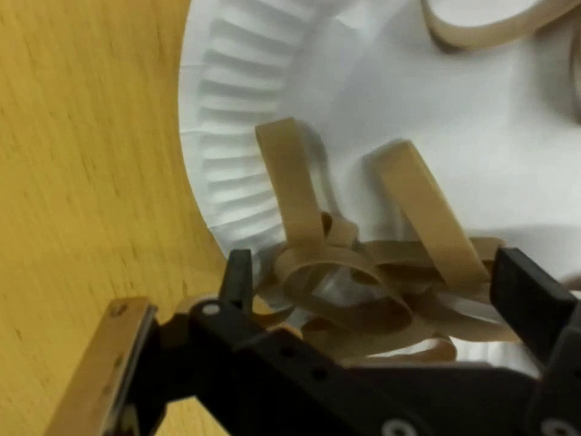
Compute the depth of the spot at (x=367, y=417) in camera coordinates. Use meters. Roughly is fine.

About 0.07 meters.

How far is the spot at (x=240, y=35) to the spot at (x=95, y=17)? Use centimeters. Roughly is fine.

Around 5 centimeters.

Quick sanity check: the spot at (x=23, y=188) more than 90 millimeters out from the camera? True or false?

True

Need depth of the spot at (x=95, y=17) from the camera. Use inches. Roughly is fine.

6 inches.

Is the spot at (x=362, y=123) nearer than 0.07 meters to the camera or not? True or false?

False

